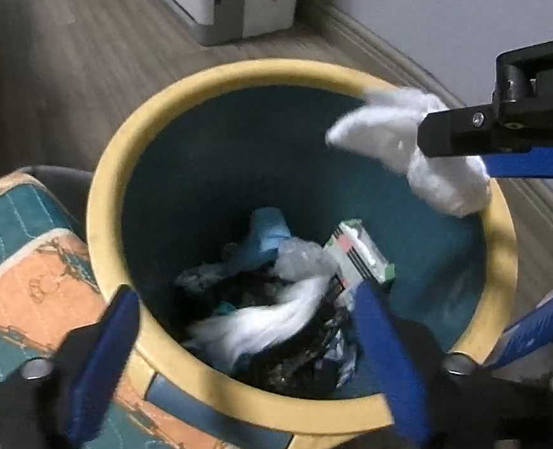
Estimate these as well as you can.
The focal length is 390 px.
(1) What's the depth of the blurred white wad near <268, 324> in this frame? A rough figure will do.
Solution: Approx. 32 centimeters
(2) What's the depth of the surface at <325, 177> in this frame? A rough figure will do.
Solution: Approx. 37 centimeters
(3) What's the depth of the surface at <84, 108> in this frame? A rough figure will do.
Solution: Approx. 60 centimeters
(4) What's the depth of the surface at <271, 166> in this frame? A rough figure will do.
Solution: Approx. 35 centimeters
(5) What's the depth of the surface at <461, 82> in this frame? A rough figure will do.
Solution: Approx. 60 centimeters
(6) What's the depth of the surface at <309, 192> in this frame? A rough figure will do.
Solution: Approx. 38 centimeters
